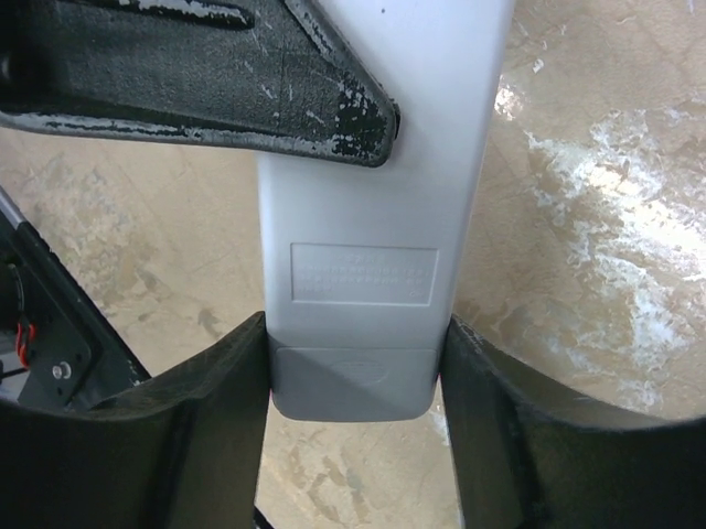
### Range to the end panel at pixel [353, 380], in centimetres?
Roughly 12.9 cm.

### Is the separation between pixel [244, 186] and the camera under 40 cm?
Yes.

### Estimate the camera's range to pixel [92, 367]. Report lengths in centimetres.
Pixel [92, 367] sits about 31.9 cm away.

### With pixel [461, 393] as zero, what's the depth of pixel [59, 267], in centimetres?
About 22.2 cm further away.

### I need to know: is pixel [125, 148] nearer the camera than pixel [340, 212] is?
No.

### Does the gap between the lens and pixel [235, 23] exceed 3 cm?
Yes.

